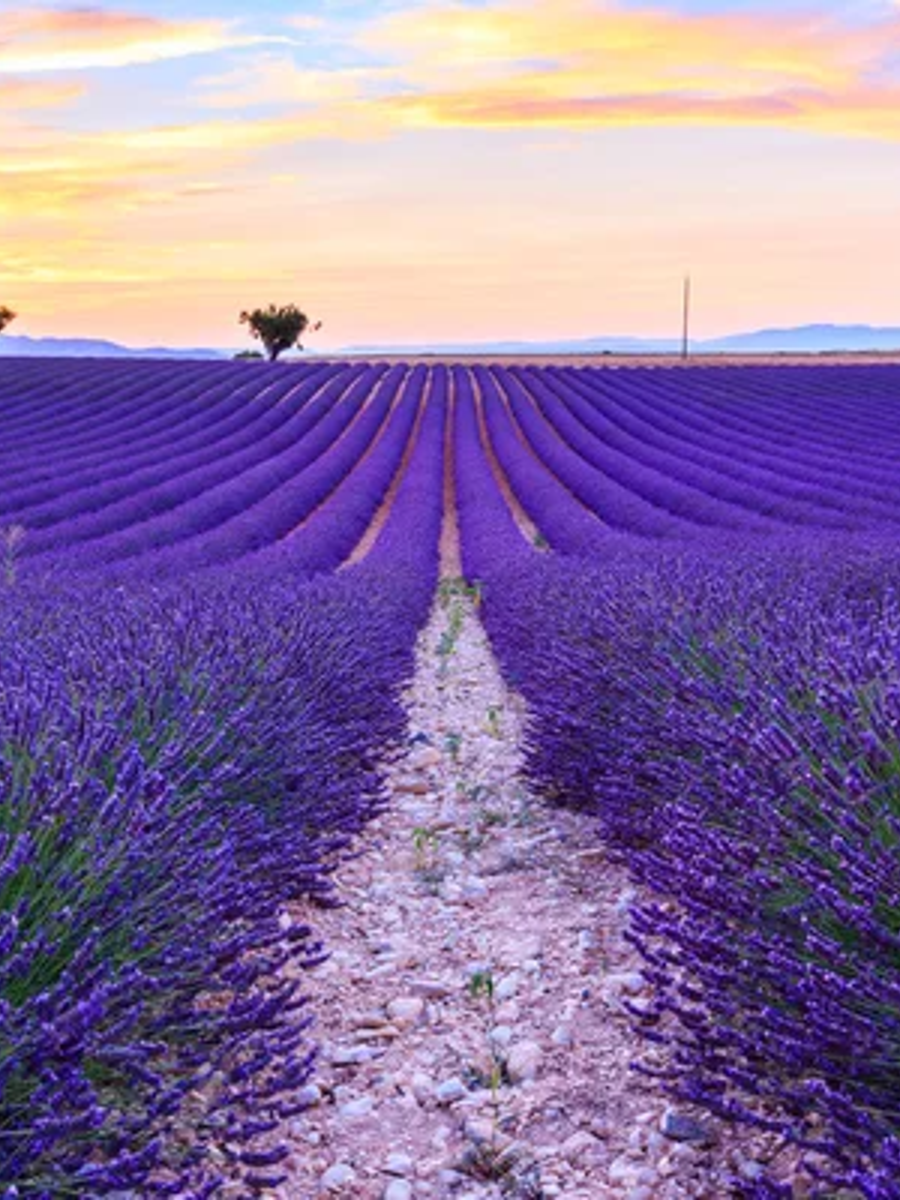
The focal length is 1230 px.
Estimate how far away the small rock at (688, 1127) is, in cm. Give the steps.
Edges: (660, 1122), (717, 1132)
Actual size ≈ 12.0 cm
Size in the image = √((717 − 660)² + (1132 − 1122)²) = 58 px
Depth = focal length × actual size / size in the image = 1230 × 12.0 / 58 = 254.5 cm
